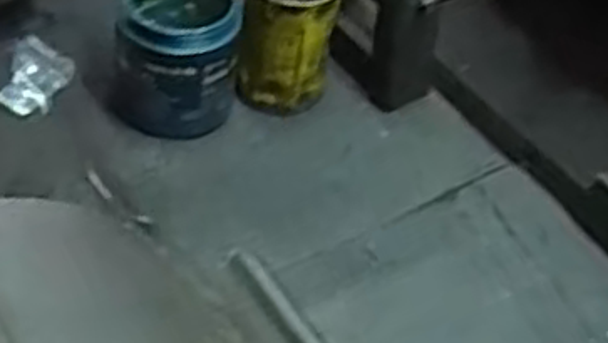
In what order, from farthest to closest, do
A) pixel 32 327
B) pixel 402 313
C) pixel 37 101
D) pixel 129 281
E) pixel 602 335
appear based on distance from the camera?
pixel 37 101 → pixel 602 335 → pixel 402 313 → pixel 129 281 → pixel 32 327

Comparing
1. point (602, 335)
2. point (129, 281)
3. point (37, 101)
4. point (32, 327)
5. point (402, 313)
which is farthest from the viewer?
point (37, 101)

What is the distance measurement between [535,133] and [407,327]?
0.687 m

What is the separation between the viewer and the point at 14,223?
0.402 metres

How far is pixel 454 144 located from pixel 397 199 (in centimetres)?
7.8

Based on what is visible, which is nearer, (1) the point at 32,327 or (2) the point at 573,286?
(1) the point at 32,327

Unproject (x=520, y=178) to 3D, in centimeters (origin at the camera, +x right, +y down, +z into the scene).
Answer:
(16.8, 0.5, 84.0)

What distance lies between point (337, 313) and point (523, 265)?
297 millimetres

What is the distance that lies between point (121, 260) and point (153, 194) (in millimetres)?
357

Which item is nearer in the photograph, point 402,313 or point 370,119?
point 402,313

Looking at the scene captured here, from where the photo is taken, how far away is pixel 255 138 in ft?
2.737

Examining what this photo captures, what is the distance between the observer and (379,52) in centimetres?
83.0

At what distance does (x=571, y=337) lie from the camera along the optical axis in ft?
2.447

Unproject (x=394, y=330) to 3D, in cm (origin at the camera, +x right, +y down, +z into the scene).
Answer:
(4.5, 7.9, 53.0)

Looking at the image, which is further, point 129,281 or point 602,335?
point 602,335

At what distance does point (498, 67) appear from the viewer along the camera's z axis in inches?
47.98

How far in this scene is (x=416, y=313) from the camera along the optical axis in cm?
53.9

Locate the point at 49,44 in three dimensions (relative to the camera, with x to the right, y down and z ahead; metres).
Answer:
(-0.218, -0.110, 0.887)

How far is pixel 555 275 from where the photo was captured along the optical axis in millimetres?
783

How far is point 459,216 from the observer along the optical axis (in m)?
0.810

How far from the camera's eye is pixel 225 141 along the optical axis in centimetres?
82.8

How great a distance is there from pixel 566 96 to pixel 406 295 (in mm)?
702

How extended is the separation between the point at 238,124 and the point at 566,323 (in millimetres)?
287
